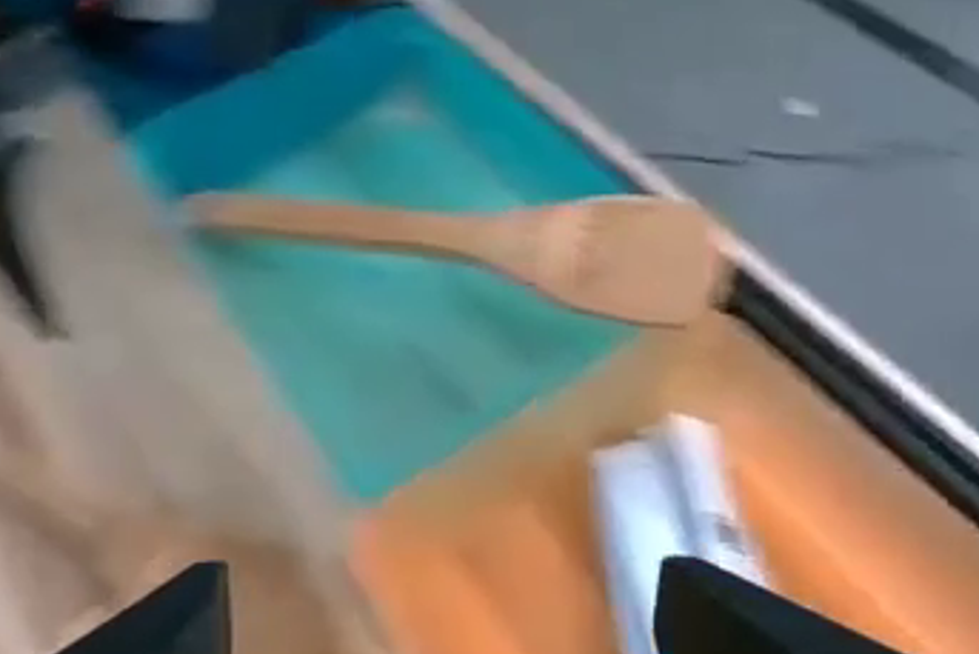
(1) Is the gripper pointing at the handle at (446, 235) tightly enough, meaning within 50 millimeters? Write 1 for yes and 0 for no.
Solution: 1
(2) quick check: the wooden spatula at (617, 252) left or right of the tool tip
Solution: Right.
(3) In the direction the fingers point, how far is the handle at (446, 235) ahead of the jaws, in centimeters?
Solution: 34.1 centimeters.
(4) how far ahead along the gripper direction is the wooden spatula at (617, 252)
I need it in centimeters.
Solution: 29.6 centimeters.
